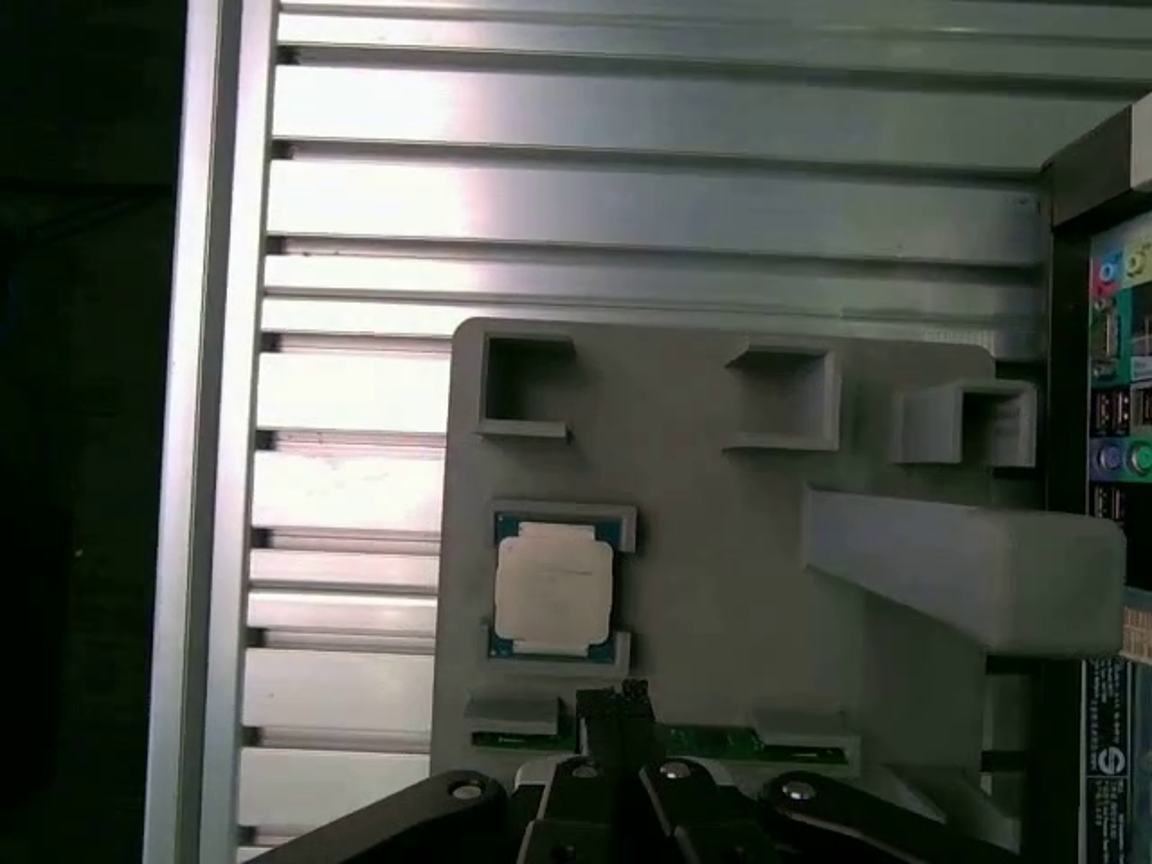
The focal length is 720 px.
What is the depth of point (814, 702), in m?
0.280
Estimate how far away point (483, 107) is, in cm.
29.3
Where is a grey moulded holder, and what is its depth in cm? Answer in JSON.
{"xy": [789, 377], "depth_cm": 28.1}
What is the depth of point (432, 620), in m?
0.287
